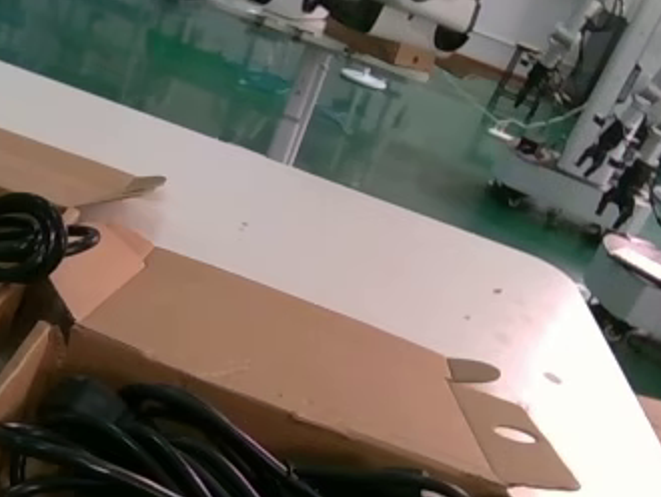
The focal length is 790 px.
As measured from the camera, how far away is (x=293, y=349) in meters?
0.462

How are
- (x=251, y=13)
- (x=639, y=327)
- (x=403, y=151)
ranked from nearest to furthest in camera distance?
(x=251, y=13), (x=639, y=327), (x=403, y=151)

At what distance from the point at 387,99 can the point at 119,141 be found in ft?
12.043

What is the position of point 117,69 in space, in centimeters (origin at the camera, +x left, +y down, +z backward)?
(90.0, -75.8, -326.7)

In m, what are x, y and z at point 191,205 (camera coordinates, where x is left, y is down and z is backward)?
(0.121, -0.037, -0.673)

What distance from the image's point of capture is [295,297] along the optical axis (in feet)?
1.893

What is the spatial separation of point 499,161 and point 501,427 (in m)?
2.505

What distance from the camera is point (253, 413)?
0.377m

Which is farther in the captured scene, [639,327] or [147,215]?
[639,327]

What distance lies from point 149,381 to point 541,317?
43.9 cm

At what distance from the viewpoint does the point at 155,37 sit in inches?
147.89

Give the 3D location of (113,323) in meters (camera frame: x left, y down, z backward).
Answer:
(0.112, 0.039, -0.392)

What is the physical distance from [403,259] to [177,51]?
3.197m

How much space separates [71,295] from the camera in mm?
387

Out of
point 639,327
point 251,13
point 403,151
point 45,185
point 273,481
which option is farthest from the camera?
point 403,151

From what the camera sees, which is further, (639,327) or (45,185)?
(639,327)

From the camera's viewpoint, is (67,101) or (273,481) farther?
(67,101)

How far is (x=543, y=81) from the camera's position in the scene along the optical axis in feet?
9.365

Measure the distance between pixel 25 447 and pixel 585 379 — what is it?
473mm

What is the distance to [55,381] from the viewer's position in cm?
36.4

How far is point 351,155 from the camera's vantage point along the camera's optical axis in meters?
3.204

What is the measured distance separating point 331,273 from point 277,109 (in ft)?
9.282

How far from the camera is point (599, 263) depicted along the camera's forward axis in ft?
7.149
